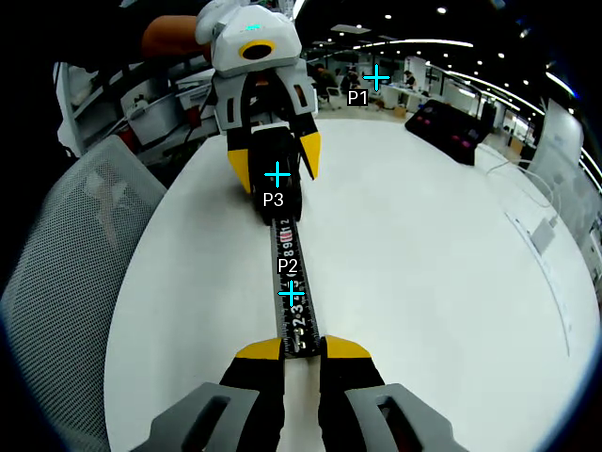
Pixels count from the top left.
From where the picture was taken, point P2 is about 14.1 cm away.
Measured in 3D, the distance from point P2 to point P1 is 519.2 cm.
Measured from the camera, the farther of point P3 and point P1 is point P1.
